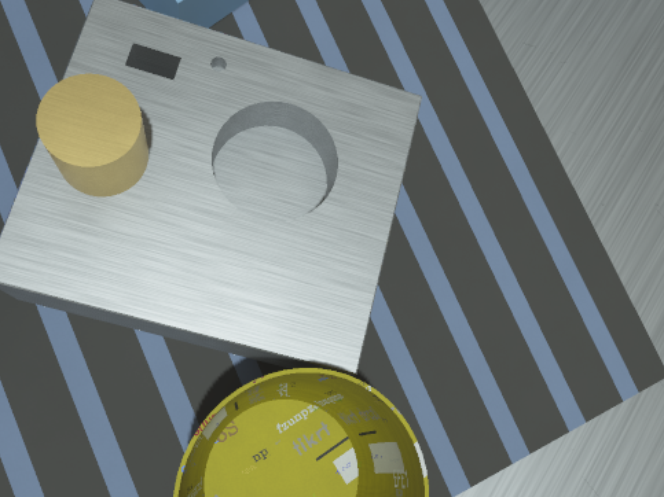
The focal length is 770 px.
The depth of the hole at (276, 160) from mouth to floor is 25 millimetres.
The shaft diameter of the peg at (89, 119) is 28 millimetres.
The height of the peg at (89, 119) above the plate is 34 millimetres.
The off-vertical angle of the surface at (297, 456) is 90 deg.
